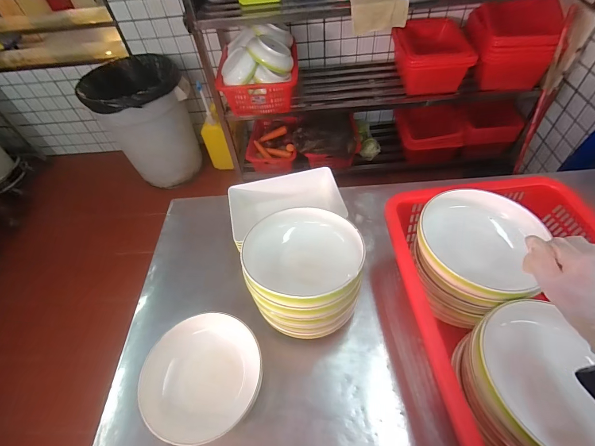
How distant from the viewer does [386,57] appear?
6.406 feet

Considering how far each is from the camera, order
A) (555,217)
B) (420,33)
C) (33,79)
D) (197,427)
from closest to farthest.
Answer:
(197,427)
(555,217)
(420,33)
(33,79)

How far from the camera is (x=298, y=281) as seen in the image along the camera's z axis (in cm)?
61.7

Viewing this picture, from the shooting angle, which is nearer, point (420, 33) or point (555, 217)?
point (555, 217)

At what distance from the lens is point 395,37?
1.75 m

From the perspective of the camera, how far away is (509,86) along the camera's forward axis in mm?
1667

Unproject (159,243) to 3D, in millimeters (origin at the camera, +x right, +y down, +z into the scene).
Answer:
(-405, 60, 910)

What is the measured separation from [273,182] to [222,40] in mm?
1356

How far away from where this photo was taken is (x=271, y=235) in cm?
63.0

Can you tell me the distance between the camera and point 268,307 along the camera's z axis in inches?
23.59

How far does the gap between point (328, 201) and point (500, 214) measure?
0.43 m

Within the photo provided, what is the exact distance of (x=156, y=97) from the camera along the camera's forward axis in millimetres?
1706

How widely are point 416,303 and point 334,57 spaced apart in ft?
6.05

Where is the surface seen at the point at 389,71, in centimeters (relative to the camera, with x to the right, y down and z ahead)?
(59.9, -98.9, 202.5)

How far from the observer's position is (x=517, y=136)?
1.87 m

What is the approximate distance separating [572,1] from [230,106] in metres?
1.73

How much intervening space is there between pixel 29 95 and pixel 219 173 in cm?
142.3

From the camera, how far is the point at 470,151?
195.0 cm

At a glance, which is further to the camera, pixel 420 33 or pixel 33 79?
pixel 33 79

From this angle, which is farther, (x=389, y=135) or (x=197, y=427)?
(x=389, y=135)

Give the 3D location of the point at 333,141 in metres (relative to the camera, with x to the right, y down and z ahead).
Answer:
(0.213, -0.483, 1.834)

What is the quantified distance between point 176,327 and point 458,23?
217.5 centimetres

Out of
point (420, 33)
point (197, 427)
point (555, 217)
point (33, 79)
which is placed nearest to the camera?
point (197, 427)
